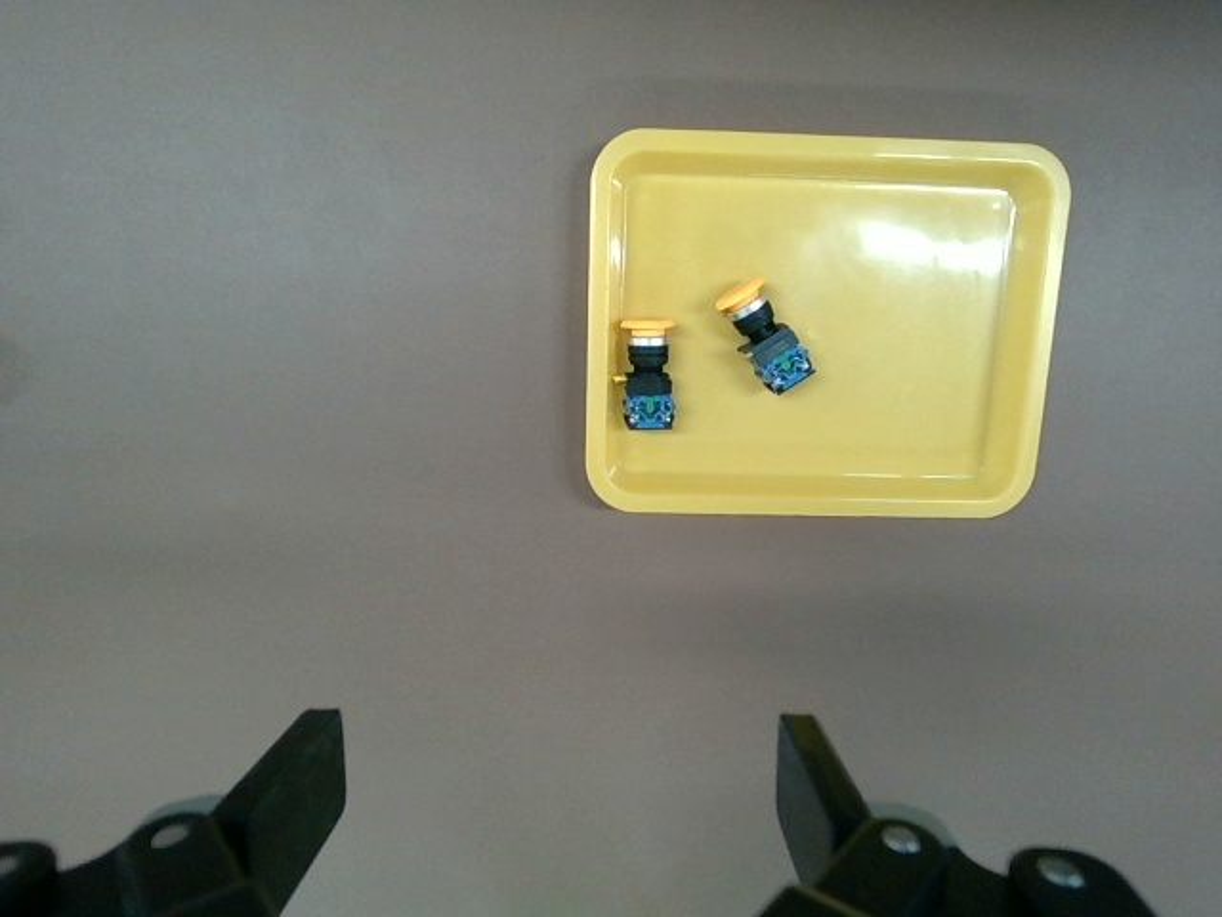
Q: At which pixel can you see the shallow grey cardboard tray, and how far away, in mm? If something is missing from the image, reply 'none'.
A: none
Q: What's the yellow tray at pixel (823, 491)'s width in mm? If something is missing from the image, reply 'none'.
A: I'd estimate 338 mm.
